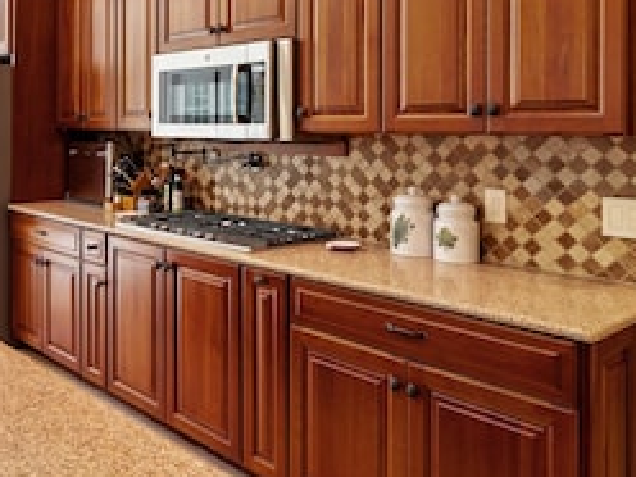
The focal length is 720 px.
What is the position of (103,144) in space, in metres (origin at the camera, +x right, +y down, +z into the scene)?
(-1.34, -0.58, 4.31)

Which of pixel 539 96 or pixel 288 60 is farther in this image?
pixel 288 60

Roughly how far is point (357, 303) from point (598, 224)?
0.81 meters

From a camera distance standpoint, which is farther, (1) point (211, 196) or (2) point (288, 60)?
(1) point (211, 196)

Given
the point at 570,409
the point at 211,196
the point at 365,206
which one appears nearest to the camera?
the point at 570,409

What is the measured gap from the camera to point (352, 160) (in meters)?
3.15

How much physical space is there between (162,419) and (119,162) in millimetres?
1607

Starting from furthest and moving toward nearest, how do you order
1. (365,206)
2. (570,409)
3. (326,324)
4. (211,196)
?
1. (211,196)
2. (365,206)
3. (326,324)
4. (570,409)

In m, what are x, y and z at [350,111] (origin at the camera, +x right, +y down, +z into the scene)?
(0.11, -0.49, 2.76)

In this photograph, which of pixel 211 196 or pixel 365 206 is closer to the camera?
pixel 365 206

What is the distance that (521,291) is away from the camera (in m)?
2.36

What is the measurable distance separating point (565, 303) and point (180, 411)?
63.9 inches

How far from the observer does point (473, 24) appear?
94.8 inches

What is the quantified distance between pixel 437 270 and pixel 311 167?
2.97 feet

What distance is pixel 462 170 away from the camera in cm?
284

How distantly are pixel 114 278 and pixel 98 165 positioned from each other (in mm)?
1202

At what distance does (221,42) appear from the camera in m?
3.17

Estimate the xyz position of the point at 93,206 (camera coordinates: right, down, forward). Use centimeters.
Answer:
(-136, -19, 420)

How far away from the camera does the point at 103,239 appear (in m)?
3.41

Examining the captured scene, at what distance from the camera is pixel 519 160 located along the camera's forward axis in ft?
8.87

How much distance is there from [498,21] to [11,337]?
3303 millimetres

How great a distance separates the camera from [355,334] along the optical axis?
2.43 m

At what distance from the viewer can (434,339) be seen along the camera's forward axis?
225 cm
